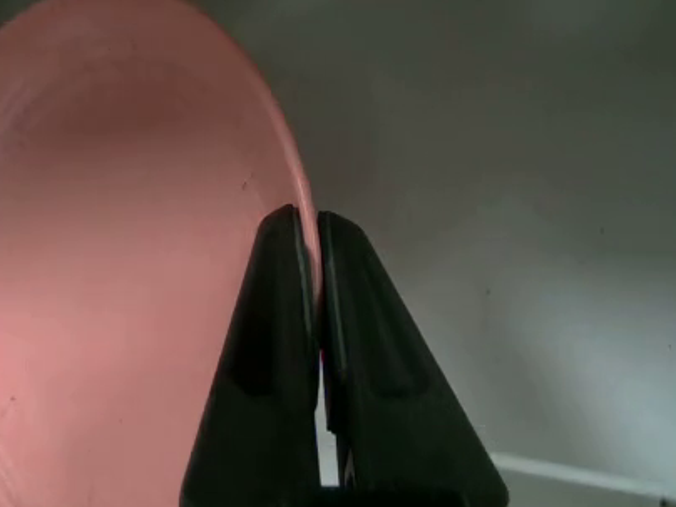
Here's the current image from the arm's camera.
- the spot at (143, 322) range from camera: 15.8 cm
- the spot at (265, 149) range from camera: 13.2 cm
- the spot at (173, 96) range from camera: 14.4 cm
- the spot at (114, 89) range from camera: 15.2 cm
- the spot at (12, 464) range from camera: 16.4 cm
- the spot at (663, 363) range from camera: 22.1 cm
